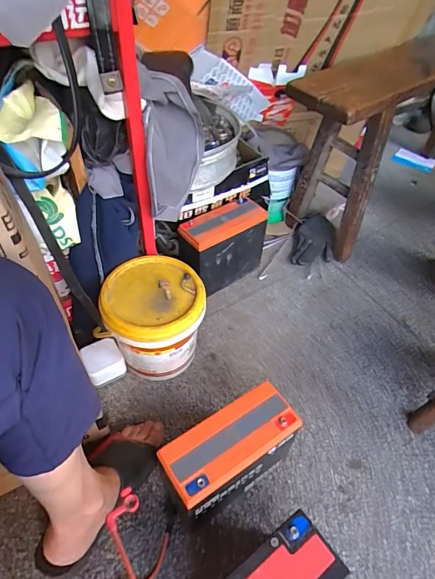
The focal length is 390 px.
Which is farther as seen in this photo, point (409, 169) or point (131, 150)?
point (409, 169)

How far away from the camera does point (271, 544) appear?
41.8 centimetres

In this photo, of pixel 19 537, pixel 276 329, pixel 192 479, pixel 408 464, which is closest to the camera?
pixel 192 479

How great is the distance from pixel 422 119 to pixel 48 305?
1799 millimetres

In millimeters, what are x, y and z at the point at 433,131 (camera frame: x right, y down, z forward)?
(771, -564, 1389)

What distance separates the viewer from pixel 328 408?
0.71 metres

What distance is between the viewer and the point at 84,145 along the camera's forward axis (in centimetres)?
59.7

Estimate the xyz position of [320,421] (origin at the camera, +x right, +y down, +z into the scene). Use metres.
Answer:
(0.183, 0.234, 0.689)

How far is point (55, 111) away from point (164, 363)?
1.378 feet

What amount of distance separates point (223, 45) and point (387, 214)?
2.162 feet

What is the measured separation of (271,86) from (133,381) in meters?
0.70

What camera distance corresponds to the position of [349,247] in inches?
37.39

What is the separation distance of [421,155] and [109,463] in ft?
4.89

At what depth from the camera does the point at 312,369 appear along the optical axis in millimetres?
762

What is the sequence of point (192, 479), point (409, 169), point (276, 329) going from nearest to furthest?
point (192, 479)
point (276, 329)
point (409, 169)

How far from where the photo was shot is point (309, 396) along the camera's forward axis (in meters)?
0.72

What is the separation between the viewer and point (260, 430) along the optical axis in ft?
1.63

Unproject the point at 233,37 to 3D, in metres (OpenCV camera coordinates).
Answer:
(0.032, -0.504, 0.780)

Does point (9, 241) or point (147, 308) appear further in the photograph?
point (147, 308)

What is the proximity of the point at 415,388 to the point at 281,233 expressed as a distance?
48.6cm

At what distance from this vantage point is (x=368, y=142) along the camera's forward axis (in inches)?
30.38

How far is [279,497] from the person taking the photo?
0.60 meters

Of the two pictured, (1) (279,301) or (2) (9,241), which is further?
(1) (279,301)
